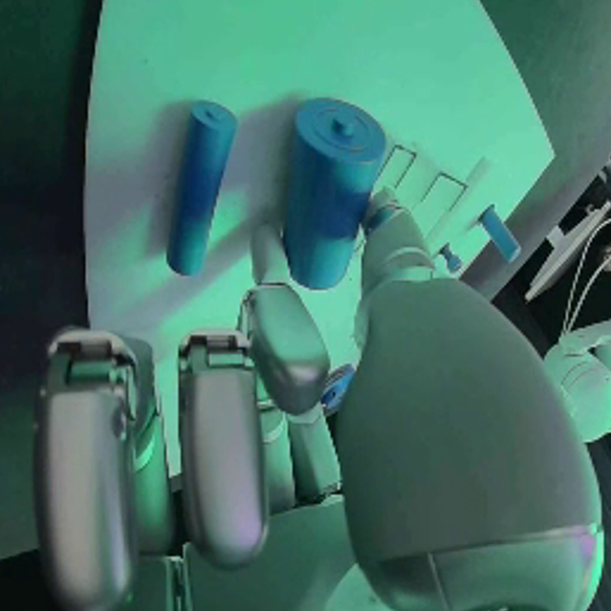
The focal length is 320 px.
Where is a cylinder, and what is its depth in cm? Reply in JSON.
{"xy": [210, 127], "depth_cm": 8.0}
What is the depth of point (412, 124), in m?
0.146
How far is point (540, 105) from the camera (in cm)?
21.0
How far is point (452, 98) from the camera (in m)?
0.149
